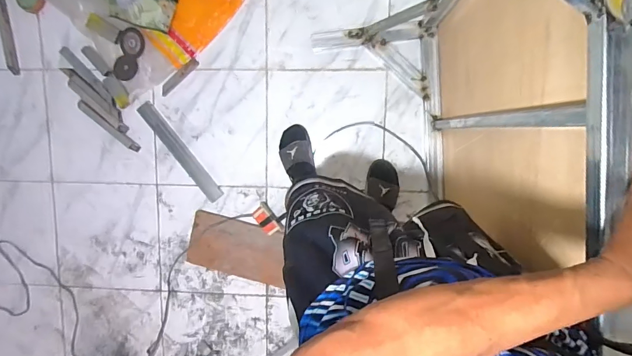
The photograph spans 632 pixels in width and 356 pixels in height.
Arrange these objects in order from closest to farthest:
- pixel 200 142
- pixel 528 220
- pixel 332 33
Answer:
pixel 528 220, pixel 332 33, pixel 200 142

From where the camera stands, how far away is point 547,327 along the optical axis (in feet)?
0.873

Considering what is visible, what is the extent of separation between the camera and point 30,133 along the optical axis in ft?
4.208

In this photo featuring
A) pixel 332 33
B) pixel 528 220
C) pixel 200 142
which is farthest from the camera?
pixel 200 142

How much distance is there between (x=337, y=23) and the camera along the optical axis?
1.173 metres

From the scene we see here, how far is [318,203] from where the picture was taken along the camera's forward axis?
2.098ft

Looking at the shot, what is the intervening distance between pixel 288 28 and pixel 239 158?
1.458 ft

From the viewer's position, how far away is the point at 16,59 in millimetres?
1267

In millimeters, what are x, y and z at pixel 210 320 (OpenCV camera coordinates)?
(-366, 496, 1290)

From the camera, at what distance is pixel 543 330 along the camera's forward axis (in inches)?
10.45

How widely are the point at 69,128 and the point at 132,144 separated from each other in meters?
0.248

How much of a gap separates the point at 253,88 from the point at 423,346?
3.499ft

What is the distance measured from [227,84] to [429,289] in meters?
1.066

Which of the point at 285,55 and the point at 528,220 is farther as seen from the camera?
the point at 285,55

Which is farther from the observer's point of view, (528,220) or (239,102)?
(239,102)

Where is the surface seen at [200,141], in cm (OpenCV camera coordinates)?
(-38.7, -12.2, 124.1)

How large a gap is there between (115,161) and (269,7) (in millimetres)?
726

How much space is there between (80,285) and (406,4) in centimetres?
142.4

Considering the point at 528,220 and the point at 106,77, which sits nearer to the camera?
the point at 528,220

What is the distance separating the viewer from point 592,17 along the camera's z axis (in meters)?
0.342

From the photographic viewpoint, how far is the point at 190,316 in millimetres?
1289

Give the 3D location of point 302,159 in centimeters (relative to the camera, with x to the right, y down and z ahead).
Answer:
(-4.4, -6.1, 118.6)

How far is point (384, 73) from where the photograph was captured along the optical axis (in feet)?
3.784
